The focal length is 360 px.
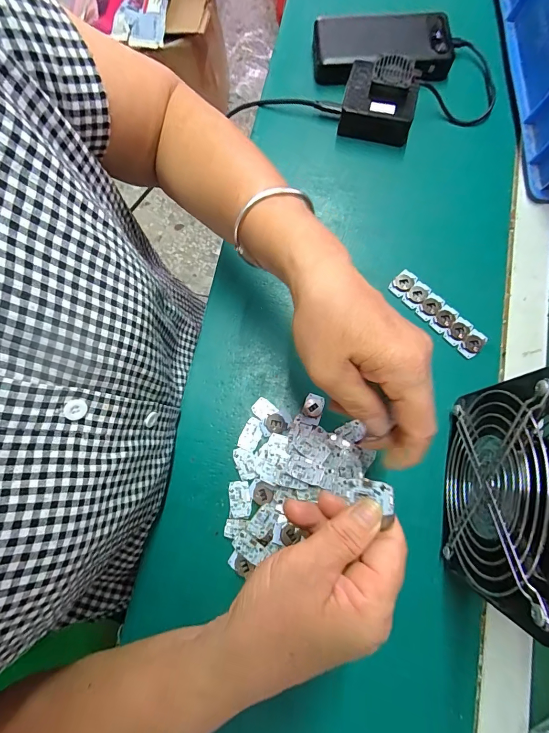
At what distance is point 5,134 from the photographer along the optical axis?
6.61 inches

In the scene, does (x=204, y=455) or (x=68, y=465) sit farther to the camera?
(x=204, y=455)

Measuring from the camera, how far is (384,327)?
19.9 centimetres

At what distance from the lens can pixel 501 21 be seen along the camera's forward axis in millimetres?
448

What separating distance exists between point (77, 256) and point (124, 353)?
0.063 meters

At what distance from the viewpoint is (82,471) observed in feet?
0.702

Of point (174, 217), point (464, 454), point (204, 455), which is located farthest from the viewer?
point (174, 217)

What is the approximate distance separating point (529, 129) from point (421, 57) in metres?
0.145

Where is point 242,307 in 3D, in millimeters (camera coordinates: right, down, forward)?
(-33, -61, 377)

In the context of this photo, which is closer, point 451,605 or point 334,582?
point 334,582

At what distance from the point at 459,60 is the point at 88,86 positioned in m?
0.458

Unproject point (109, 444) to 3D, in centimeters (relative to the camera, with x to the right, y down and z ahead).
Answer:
(-10.7, 5.0, 23.4)

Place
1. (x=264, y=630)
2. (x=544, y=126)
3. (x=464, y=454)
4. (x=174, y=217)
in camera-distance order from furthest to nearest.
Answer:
(x=174, y=217), (x=544, y=126), (x=464, y=454), (x=264, y=630)

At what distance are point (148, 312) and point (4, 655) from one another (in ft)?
0.676

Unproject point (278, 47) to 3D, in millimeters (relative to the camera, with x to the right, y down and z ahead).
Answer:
(4, -386, 439)

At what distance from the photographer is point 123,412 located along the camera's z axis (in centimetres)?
24.5

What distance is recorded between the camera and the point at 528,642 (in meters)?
0.297

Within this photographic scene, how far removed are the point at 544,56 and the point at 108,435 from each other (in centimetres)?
57.3

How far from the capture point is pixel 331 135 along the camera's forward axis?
1.391 feet

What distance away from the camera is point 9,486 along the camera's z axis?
0.602 feet

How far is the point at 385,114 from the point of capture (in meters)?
0.386

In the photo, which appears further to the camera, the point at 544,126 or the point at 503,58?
the point at 503,58

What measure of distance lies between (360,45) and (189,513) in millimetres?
533
